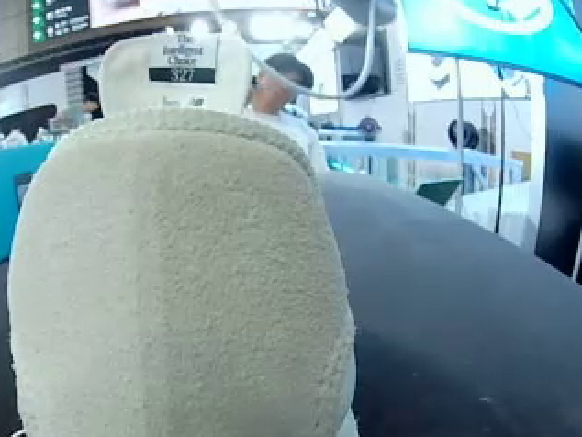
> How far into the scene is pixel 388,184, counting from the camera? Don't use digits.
eighty-six centimetres
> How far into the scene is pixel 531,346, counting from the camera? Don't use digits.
twenty-two centimetres
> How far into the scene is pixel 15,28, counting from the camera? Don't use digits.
five hundred fifty-six centimetres
